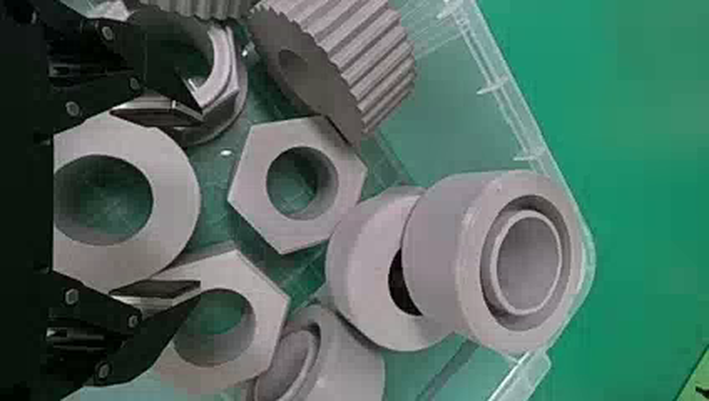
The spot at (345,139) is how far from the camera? 25.6 centimeters, roughly.
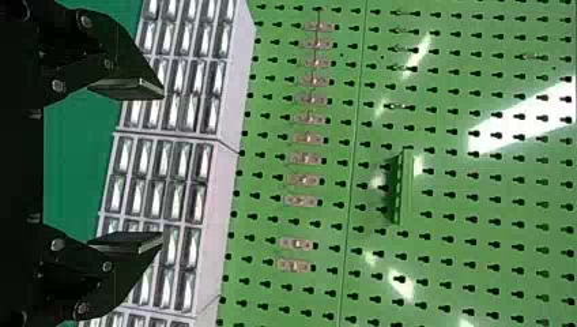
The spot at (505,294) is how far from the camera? 62.1 centimeters, roughly.
